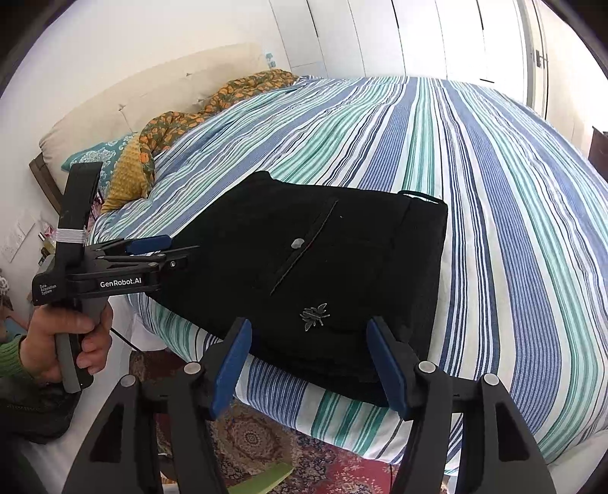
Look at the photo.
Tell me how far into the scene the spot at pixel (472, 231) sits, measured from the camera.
Roughly 22.6 cm.

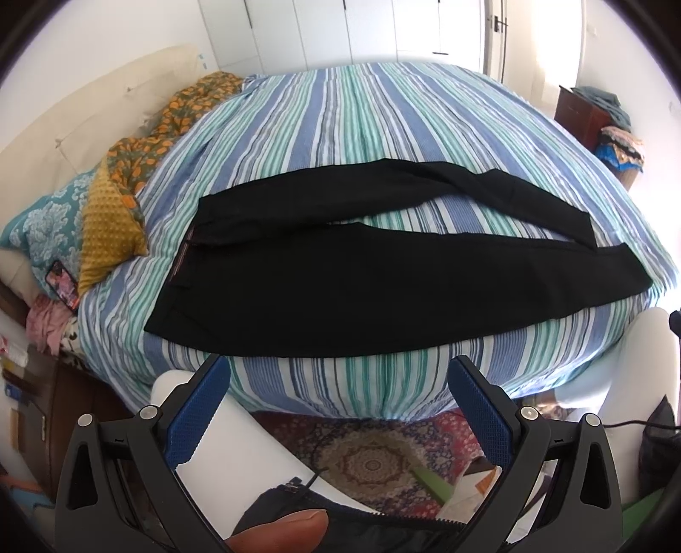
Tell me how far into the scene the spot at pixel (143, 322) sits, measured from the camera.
Roughly 35.4 cm.

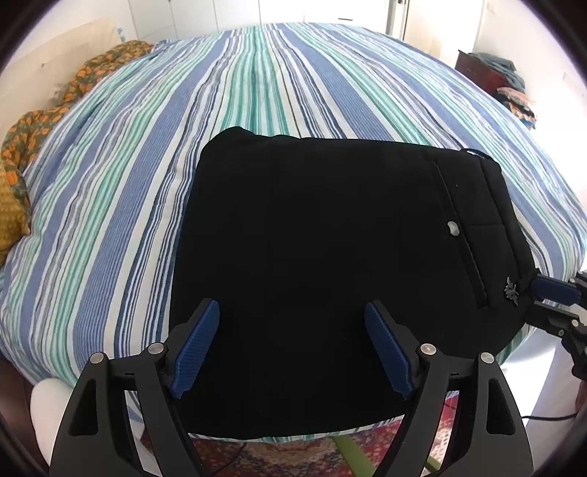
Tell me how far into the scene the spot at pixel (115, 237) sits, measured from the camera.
Roughly 19.6 cm.

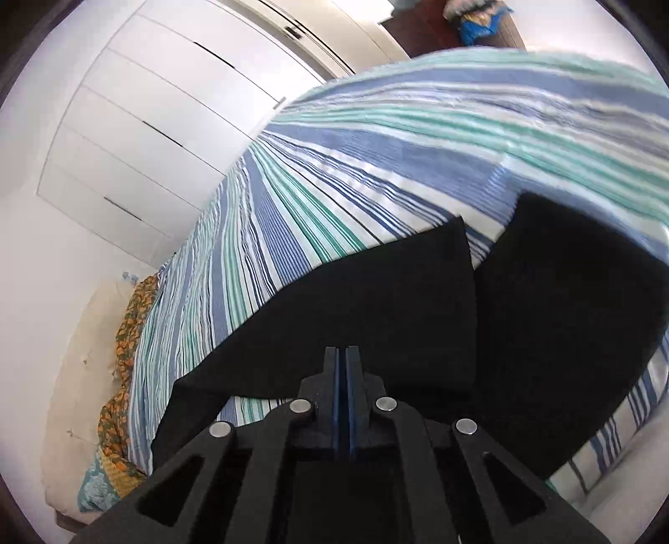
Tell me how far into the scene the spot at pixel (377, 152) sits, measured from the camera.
Roughly 31.1 cm.

